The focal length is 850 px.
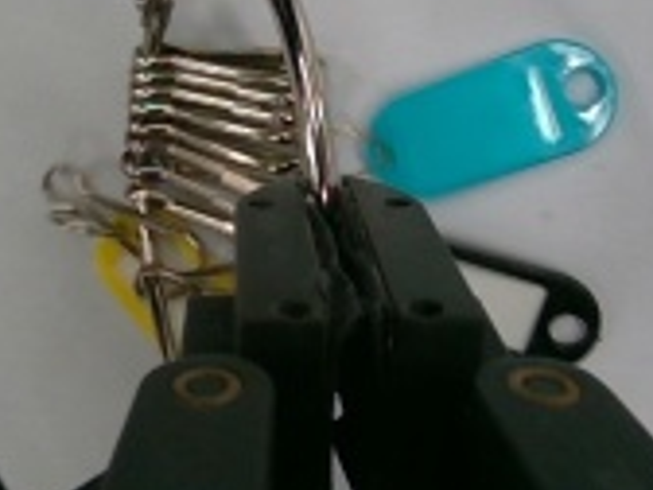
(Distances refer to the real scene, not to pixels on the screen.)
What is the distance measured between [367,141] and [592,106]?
0.042 metres

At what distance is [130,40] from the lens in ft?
0.578

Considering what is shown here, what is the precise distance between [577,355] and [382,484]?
0.100m

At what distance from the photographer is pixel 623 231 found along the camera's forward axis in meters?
0.169

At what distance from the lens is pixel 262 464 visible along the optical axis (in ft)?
0.205

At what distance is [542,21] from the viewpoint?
0.536 ft

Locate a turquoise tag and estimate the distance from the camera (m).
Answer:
[491, 118], 0.160 m

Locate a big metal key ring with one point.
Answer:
(285, 29)

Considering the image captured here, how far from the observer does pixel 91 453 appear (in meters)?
0.197

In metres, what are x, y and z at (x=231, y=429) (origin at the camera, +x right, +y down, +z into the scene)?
(-0.008, 0.014, 0.067)

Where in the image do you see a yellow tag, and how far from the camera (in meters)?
(122, 278), 0.184 meters

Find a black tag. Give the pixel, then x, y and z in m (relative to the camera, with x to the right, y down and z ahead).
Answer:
[546, 309], at (0.043, 0.012, 0.172)

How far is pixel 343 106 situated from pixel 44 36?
0.223ft

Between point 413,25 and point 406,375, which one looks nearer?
point 406,375

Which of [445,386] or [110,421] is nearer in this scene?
[445,386]

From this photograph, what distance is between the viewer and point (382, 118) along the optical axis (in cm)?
16.4

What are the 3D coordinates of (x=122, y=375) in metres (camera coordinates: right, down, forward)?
(-0.047, 0.030, 0.192)

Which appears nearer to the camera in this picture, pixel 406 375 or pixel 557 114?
pixel 406 375

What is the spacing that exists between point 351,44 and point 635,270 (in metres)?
0.071

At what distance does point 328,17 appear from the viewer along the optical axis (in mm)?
169

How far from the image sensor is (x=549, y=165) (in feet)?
0.552
